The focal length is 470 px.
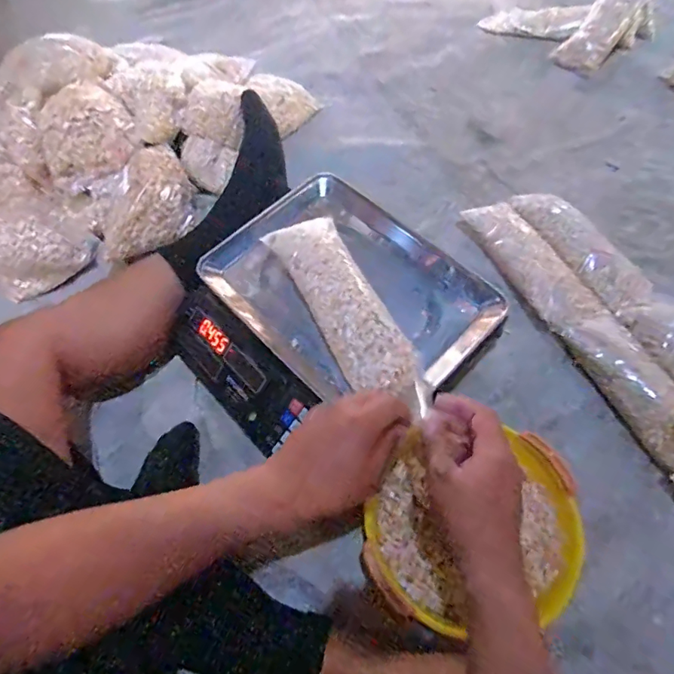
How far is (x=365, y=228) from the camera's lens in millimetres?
626

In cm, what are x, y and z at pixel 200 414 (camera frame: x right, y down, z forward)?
(-18.3, 10.3, 63.6)

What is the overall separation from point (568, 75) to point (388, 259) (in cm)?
62.7

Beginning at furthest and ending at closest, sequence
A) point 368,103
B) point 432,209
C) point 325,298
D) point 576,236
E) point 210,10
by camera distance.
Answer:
point 210,10, point 368,103, point 432,209, point 576,236, point 325,298

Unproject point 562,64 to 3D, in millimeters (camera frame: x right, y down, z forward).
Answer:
(438, -530, 895)

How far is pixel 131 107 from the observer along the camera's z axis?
757 mm

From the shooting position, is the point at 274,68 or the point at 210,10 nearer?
the point at 274,68

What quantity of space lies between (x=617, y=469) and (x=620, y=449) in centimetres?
2.4

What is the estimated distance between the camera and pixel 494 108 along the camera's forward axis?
2.896 feet

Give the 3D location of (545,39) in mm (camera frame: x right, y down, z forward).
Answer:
(423, -604, 932)

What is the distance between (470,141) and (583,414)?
0.523 metres

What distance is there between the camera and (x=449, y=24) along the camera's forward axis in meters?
0.988

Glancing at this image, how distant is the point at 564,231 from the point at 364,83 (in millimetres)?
535

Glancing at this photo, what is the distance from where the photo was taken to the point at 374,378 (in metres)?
0.512

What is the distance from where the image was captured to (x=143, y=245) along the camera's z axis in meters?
0.716

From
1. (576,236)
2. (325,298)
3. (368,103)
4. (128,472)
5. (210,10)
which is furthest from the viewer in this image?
(210,10)

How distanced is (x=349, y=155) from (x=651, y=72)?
0.610 metres

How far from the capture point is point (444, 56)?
3.120ft

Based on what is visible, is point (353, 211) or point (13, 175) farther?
point (13, 175)

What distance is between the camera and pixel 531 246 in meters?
0.667

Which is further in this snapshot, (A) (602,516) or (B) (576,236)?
(B) (576,236)

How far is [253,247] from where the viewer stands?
614 mm

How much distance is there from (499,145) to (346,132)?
0.280 m
